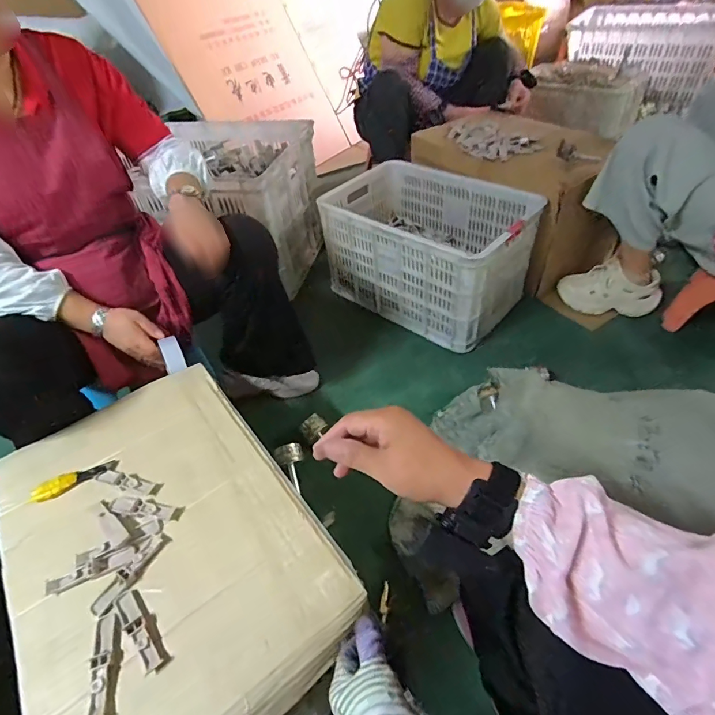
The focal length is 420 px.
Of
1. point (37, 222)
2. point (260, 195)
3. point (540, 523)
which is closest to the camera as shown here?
point (540, 523)

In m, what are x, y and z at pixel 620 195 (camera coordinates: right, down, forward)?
(0.619, -0.381, 0.996)

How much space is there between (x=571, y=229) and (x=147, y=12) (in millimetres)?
1682

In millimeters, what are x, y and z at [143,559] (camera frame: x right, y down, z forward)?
(-267, 251, 526)

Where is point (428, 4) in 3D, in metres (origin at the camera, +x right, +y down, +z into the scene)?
(0.222, -1.103, 1.320)

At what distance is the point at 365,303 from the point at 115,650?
3.357ft

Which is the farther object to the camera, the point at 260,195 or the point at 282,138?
the point at 282,138

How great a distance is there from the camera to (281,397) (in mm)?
1062

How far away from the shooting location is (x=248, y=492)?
1.931ft

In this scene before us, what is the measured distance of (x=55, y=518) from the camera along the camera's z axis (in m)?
0.572

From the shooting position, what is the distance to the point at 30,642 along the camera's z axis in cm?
46.6

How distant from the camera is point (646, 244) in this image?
1.027m

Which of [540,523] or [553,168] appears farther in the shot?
[553,168]

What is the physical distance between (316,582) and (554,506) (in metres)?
0.316

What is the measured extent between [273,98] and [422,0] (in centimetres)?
87.7

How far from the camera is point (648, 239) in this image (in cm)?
101.1

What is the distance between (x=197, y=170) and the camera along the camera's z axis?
84.6cm

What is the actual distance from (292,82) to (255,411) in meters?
1.759

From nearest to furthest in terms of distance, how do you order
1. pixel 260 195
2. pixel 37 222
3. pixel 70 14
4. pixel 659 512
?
pixel 659 512 < pixel 37 222 < pixel 260 195 < pixel 70 14

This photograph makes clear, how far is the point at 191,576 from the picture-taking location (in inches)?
20.36

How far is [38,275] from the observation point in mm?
743

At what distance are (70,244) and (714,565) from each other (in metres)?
0.990

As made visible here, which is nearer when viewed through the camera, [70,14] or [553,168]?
[553,168]
